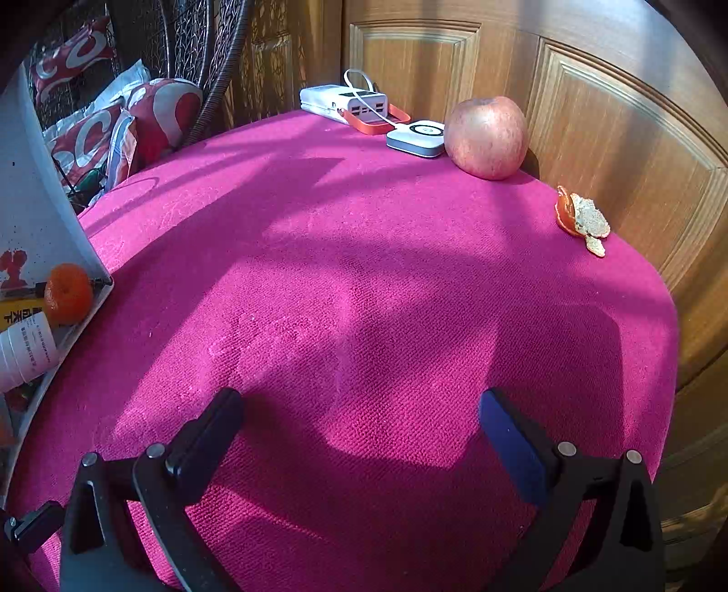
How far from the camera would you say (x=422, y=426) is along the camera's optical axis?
106 millimetres

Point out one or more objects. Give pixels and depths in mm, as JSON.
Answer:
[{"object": "power bank", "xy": [341, 103], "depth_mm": 294}, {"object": "peel", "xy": [583, 219], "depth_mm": 188}, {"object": "white puck", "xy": [417, 137], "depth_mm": 248}, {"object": "apple", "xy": [487, 137], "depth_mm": 190}]

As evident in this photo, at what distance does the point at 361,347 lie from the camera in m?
0.13

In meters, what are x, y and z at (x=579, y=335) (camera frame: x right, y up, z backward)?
(0.128, -0.017, -0.128)

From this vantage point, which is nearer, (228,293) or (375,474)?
(375,474)

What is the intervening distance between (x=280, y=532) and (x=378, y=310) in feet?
0.36

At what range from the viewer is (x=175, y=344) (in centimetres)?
12.6

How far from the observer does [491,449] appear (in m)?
0.10

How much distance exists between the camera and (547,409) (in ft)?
0.34

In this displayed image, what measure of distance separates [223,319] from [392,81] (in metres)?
0.40

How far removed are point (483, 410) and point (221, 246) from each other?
0.593 feet

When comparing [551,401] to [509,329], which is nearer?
[551,401]

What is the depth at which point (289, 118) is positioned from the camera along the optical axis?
0.35 metres

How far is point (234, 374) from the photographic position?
0.386ft

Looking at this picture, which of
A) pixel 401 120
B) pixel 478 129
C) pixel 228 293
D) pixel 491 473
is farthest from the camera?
pixel 401 120

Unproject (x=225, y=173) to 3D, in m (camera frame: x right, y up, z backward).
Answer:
(-0.138, 0.136, -0.238)

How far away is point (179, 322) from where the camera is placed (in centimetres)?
13.4

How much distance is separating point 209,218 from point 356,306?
5.73 inches
